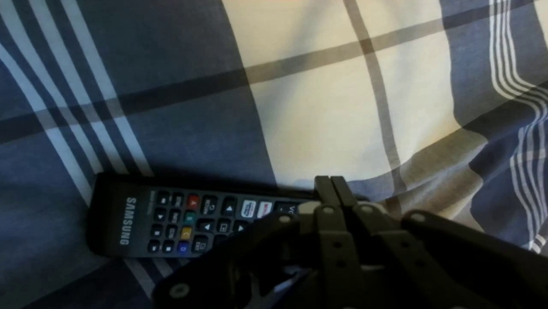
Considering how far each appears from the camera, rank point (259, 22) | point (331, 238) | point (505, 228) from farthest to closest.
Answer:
point (505, 228)
point (259, 22)
point (331, 238)

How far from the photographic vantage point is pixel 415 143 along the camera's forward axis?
21.6 centimetres

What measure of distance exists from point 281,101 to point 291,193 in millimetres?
54

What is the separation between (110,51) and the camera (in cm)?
13.9

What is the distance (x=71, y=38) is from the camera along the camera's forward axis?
0.133 meters

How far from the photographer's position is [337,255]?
9.2 centimetres

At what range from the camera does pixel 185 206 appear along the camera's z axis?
0.523 ft

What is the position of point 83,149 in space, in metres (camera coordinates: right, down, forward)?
(-0.089, -0.003, 0.146)

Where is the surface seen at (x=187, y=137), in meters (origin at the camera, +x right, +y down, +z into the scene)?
(-0.044, -0.009, 0.157)

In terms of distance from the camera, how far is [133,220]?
0.152 m

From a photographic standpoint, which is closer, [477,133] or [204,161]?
[204,161]

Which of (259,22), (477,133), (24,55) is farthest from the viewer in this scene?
(477,133)

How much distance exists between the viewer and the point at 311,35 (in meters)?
0.175

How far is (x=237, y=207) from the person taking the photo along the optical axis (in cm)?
17.2

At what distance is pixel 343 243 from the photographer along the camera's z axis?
0.320 ft

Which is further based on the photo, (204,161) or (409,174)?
(409,174)

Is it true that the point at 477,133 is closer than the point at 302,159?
No

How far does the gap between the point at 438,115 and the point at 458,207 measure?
0.071m

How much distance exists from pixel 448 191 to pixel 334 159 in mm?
111

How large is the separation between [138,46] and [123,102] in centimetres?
2.6

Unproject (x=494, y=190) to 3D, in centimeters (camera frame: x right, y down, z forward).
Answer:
(19.0, 3.0, 27.3)
